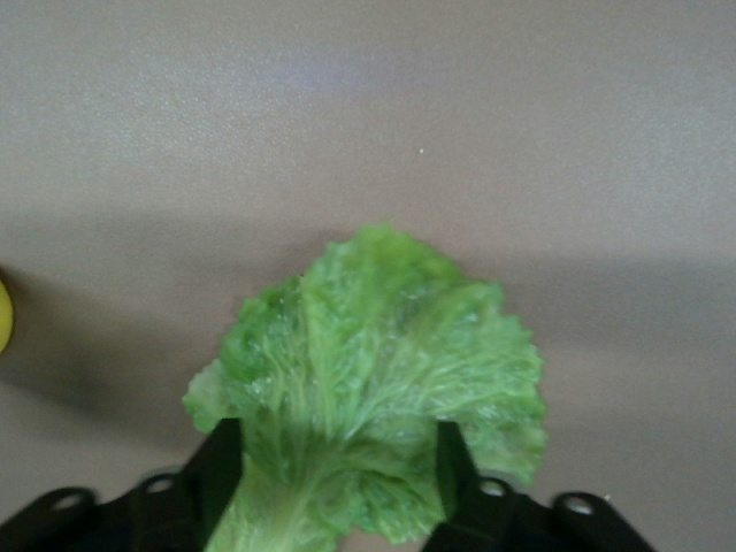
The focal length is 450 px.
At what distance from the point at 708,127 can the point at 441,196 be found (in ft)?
0.29

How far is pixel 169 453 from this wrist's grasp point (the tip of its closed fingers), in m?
0.07

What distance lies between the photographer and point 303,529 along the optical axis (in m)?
0.14

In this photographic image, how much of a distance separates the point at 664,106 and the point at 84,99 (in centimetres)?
19.5

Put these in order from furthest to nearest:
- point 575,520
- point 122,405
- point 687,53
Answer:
point 122,405, point 687,53, point 575,520

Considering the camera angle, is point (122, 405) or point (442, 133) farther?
point (122, 405)

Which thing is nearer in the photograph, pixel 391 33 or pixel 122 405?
pixel 391 33

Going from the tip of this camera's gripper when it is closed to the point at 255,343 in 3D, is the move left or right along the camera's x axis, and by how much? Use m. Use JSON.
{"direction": "left", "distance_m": 0.027}

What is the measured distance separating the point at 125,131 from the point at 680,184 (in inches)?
7.47

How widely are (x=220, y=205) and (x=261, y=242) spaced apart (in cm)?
2.0

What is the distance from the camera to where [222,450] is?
0.448 ft

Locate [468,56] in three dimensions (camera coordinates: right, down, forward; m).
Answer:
(0.032, -0.072, 0.143)

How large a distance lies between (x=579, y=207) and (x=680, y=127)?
4.0 cm

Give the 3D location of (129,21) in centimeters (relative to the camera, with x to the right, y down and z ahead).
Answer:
(-8.2, -8.7, 14.9)

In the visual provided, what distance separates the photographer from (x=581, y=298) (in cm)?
15.4

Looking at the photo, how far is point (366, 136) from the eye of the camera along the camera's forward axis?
5.90 inches

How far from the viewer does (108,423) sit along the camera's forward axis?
17.7 cm

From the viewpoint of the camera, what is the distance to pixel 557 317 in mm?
156

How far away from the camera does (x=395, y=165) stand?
0.495 ft

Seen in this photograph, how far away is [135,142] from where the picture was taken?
15.6 cm

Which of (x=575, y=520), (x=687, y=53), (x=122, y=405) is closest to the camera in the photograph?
(x=575, y=520)

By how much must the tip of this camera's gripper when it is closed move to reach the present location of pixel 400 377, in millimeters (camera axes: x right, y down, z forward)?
(20, -28, -24)

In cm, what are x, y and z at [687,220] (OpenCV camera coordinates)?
(10.6, -1.9, 14.7)

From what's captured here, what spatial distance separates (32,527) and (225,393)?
60 millimetres

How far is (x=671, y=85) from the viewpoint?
0.14m

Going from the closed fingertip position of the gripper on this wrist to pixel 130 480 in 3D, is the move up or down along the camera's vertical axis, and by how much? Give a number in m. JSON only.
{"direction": "down", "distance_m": 0.023}

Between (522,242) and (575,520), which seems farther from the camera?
(522,242)
